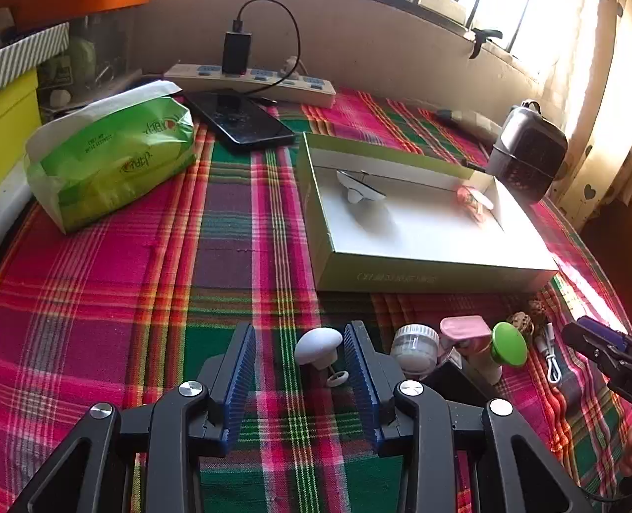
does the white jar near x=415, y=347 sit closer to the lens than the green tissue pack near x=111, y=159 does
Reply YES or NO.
YES.

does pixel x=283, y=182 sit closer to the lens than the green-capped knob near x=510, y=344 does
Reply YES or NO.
NO.

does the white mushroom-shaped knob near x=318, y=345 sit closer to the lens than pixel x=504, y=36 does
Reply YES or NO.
YES.

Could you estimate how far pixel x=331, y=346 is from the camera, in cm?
14.5

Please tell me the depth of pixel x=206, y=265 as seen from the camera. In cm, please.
18.4

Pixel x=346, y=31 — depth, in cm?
46.8

